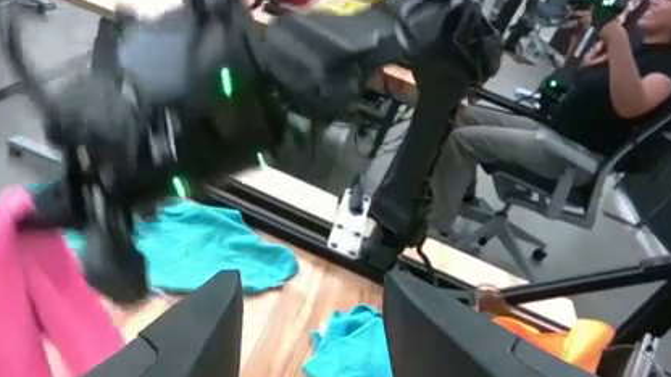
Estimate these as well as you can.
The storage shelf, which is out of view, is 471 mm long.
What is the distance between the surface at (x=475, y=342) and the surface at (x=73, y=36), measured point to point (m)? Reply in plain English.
The distance separating the surface at (x=475, y=342) and the surface at (x=73, y=36) is roughly 3.48 metres.

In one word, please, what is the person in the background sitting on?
Chair

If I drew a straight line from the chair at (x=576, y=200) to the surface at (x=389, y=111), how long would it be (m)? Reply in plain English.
Between the chair at (x=576, y=200) and the surface at (x=389, y=111), the distance is 1.05 metres.

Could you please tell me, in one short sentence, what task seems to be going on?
A robot seems to be handling colored cloths on a table.

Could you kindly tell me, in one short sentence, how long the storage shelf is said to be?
The storage shelf is 471 mm long.

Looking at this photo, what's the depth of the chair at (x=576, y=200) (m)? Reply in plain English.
Measured from the camera, the chair at (x=576, y=200) is 2.22 metres away.

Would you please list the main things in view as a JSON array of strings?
["black robot arm", "gripper fingers", "pink cloth", "teal cloths", "orange cloth", "wooden table", "office chair", "seated person"]

